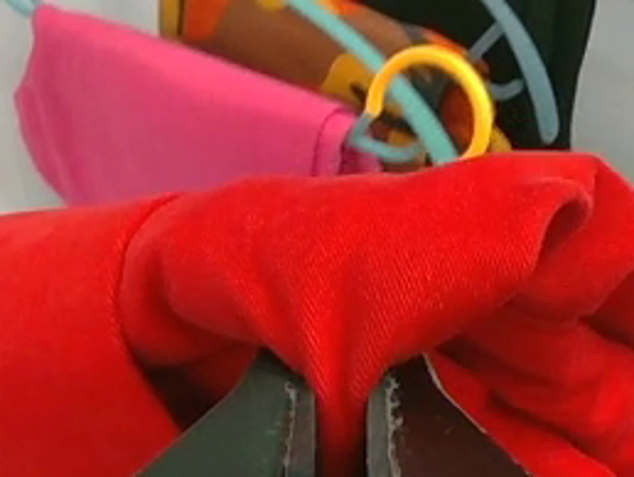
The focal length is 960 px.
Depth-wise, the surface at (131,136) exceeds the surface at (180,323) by forty-nine centimetres.
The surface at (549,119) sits fifty-three centimetres from the camera.
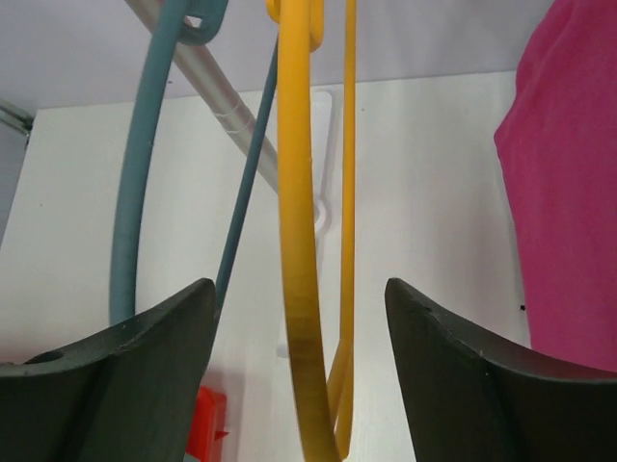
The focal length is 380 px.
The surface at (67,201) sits sixty-one centimetres from the camera.
